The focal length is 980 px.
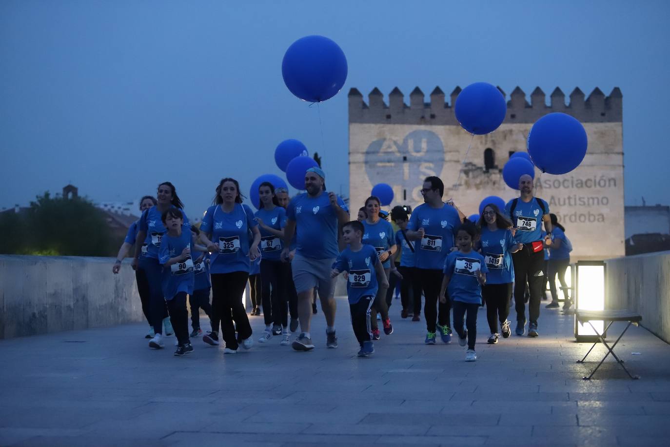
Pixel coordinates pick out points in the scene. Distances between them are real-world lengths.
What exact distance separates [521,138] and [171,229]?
197 feet

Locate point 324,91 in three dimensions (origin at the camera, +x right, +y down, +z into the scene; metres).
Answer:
(-0.14, -1.73, 12.84)

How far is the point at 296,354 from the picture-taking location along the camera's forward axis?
949 centimetres

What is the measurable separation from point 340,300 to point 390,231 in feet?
34.7

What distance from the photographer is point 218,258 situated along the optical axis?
954 centimetres

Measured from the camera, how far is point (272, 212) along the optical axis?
38.0ft

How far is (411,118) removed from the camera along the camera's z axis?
222 ft

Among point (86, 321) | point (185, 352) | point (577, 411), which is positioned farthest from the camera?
point (86, 321)

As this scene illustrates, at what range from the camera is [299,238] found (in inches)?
384

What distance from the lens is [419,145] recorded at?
67.4 metres

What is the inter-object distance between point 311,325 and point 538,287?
12.1 ft

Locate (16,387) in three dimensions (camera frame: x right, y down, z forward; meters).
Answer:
(-2.32, 1.19, 7.14)

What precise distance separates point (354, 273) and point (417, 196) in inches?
2254

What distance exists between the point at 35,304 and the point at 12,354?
8.73ft

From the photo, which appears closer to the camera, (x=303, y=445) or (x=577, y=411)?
(x=303, y=445)

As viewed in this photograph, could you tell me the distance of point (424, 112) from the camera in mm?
67625

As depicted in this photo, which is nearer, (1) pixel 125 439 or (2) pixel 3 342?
(1) pixel 125 439

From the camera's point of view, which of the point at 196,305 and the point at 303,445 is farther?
the point at 196,305

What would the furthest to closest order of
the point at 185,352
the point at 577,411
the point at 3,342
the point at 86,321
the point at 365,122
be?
the point at 365,122
the point at 86,321
the point at 3,342
the point at 185,352
the point at 577,411

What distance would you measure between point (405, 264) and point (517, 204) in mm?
3045

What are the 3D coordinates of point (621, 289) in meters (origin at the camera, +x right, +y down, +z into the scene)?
(4.63, 1.06, 15.78)

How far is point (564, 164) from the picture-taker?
12828 mm

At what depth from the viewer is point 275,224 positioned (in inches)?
452
